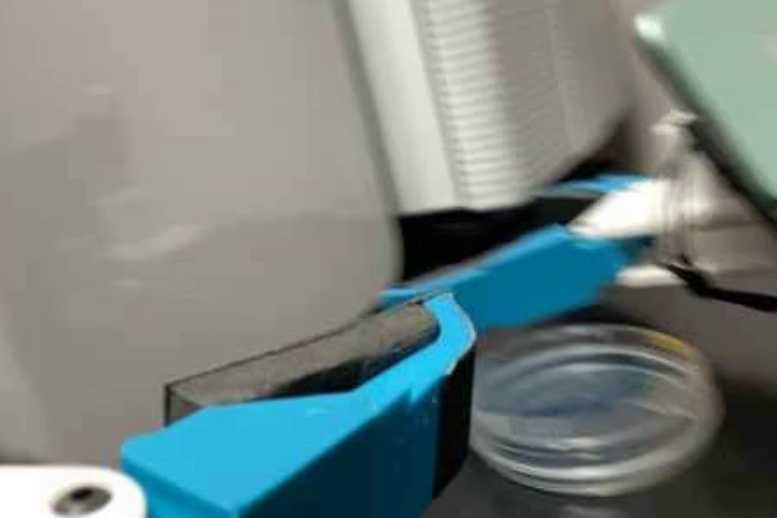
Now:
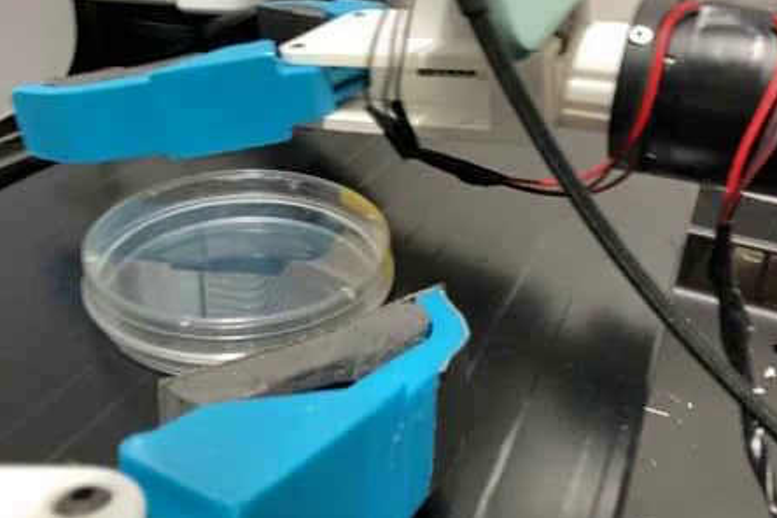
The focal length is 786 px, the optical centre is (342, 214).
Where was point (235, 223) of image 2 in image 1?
[566, 371]
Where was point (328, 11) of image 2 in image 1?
[596, 190]
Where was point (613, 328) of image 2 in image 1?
out of view
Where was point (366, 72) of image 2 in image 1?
[651, 236]
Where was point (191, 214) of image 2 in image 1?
[530, 368]
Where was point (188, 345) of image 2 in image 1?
[560, 465]
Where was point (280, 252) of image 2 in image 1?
[610, 392]
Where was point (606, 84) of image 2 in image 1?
out of view
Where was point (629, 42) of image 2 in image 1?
out of view
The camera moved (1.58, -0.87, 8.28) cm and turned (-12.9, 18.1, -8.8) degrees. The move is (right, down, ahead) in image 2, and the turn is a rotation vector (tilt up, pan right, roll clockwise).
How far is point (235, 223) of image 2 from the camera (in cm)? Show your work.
Same point in image 1: (566, 371)
Lens distortion: small
Without the rotation = (566, 371) rotated by (12.9, -18.1, 8.8) degrees = (298, 201)
Parallax in x = 298 - 235 = 63 px
Pixels from centre = 298 - 342 = -44 px
Depth = (focal length · move right - pixels from centre · move ahead) / parallax = (786 · 1.58 - (-44) · 8.28) / 63 = (1241.88 - (-364.32)) / 63 = 1606.2 / 63 = 25.5 cm
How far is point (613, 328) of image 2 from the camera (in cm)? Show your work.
Same point in image 1: out of view, so can't triangulate
Depth ≈ 23.2 cm
